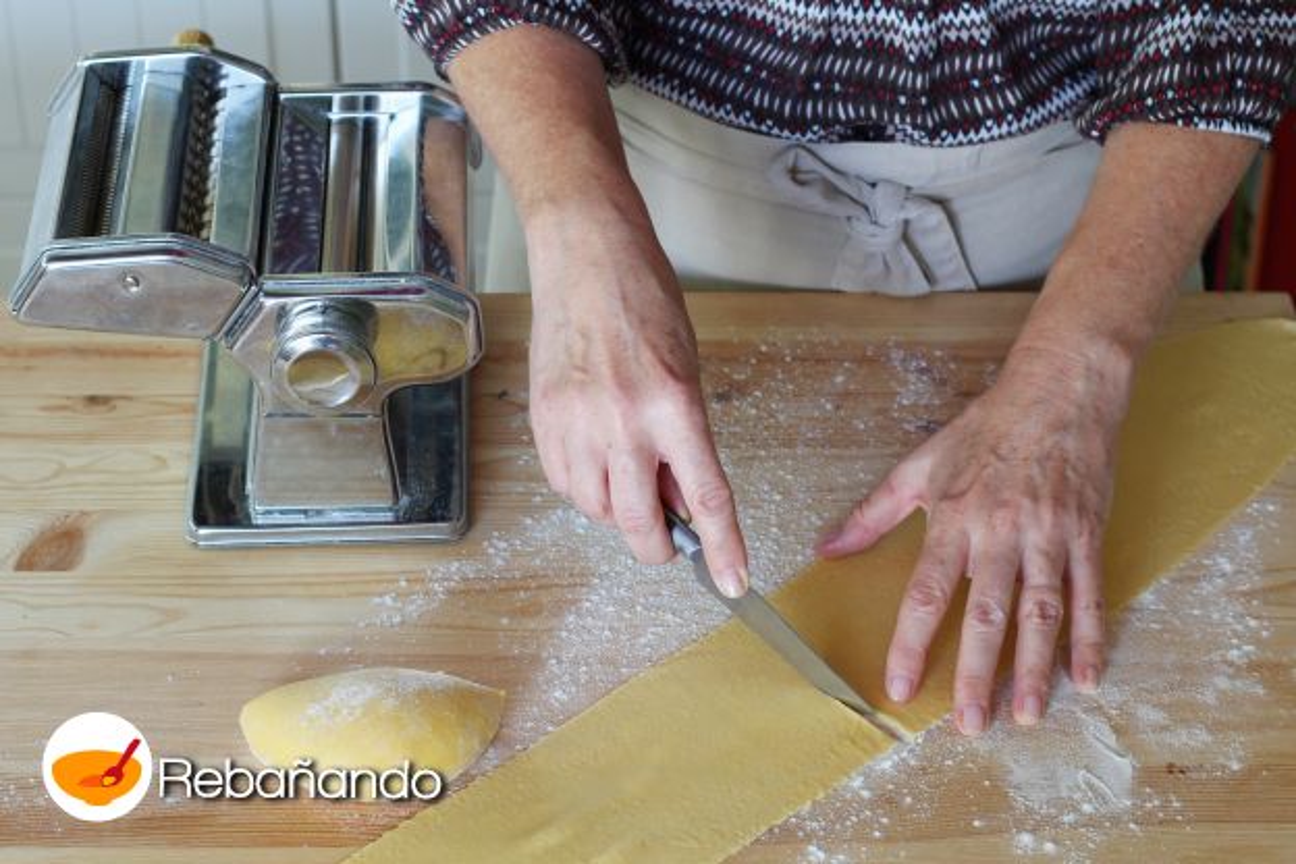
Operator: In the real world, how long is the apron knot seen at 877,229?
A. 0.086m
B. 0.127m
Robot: B. 0.127m
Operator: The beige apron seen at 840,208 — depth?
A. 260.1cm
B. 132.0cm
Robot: B. 132.0cm
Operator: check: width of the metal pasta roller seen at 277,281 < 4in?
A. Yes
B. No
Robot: B. No
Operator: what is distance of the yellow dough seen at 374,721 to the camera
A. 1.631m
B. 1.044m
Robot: B. 1.044m
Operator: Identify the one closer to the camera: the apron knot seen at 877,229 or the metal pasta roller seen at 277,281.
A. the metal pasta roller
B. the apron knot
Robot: A. the metal pasta roller
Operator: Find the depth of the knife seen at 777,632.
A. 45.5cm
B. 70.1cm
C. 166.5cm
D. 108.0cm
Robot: D. 108.0cm
